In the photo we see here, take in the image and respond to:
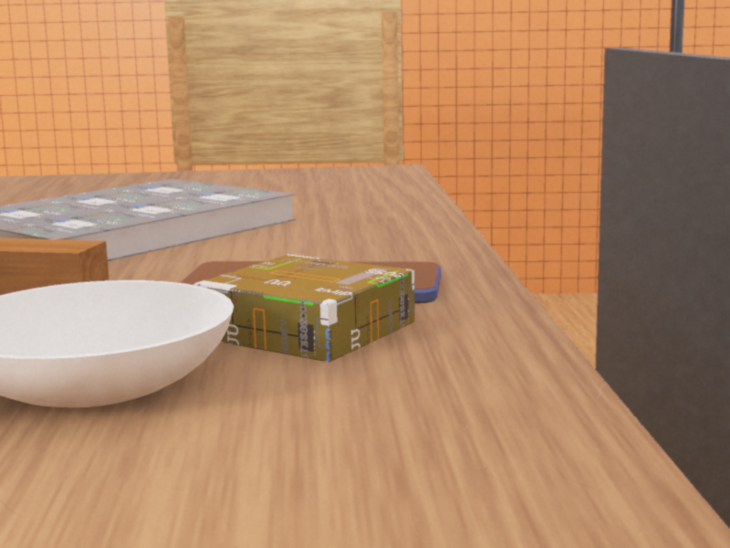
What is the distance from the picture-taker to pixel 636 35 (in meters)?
3.044

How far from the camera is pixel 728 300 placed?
2.773 feet

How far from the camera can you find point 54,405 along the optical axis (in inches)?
17.21

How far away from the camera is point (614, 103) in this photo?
1137mm

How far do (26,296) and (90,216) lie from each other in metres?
0.272

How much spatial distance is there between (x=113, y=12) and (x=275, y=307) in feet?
9.133

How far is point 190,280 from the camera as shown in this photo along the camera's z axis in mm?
633

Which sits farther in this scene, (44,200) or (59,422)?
(44,200)

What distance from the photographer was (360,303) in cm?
52.0

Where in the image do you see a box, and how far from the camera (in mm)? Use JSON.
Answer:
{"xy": [314, 305], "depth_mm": 500}

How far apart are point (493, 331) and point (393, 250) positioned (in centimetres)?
20.4

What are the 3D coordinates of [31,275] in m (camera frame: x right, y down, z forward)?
(-0.186, 0.001, 0.605)

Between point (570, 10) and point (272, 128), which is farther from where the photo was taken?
point (570, 10)

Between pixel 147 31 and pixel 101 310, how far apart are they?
2728mm

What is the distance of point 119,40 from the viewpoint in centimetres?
312.1

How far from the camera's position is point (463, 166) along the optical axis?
3.154 meters

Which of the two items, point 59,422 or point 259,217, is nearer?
point 59,422

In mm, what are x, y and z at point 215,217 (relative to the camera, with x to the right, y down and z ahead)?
(-110, -41, 798)
